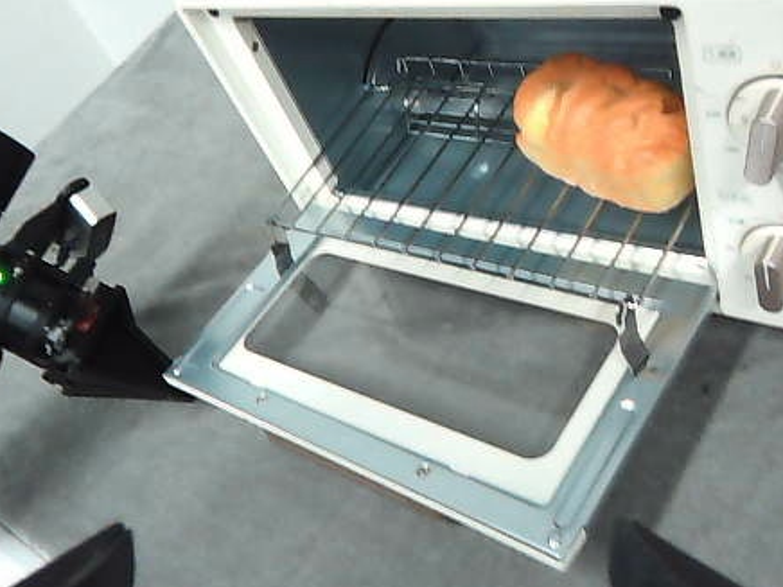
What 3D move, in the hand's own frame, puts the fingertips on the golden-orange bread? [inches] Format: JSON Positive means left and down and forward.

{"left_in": -4.3, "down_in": -1.3, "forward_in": 11.3}

